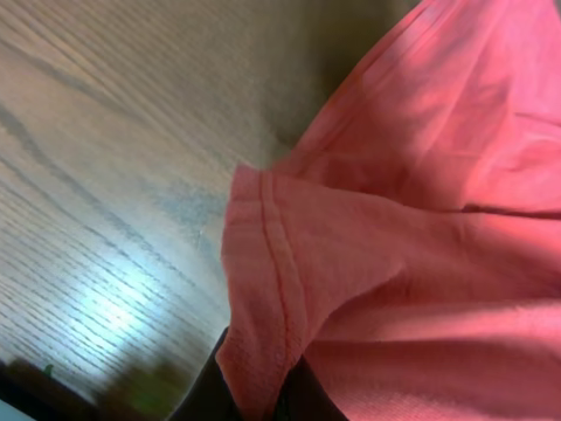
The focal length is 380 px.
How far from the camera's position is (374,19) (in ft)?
0.975

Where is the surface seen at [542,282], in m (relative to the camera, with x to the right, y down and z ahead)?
(0.203, 0.056, 0.305)

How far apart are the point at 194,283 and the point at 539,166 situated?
0.930 ft

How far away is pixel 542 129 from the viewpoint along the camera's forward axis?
309mm

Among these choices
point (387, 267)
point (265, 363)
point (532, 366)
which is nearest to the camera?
point (265, 363)

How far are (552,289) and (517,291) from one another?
0.115 ft

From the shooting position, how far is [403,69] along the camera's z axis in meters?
0.294

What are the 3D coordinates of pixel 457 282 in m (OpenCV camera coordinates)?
(0.127, 0.052, 0.280)

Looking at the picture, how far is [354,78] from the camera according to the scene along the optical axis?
29.2 cm

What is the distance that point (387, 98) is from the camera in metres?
0.293

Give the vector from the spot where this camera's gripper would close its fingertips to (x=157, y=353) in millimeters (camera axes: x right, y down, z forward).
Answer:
(-85, 72, 180)

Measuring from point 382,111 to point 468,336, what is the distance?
173mm

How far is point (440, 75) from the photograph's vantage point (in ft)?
0.973

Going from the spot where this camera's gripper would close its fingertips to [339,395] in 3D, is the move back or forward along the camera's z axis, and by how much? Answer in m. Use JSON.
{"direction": "forward", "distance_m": 0.136}

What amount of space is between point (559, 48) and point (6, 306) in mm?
465

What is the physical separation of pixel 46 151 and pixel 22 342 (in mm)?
139

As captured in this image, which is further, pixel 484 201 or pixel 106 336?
pixel 484 201

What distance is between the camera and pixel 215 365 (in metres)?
0.070

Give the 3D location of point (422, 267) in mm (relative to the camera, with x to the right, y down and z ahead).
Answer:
(100, 40, 274)

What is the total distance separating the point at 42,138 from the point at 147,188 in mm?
82

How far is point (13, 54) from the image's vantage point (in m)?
0.256

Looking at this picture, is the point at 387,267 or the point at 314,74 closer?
the point at 387,267

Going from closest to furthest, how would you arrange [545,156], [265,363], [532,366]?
[265,363]
[532,366]
[545,156]

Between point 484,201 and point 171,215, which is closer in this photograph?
point 171,215

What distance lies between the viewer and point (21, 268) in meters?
0.259

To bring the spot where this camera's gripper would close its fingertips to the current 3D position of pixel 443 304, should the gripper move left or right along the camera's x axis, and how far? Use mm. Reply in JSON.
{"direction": "right", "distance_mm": 121}

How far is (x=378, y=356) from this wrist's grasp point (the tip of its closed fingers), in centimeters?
18.1
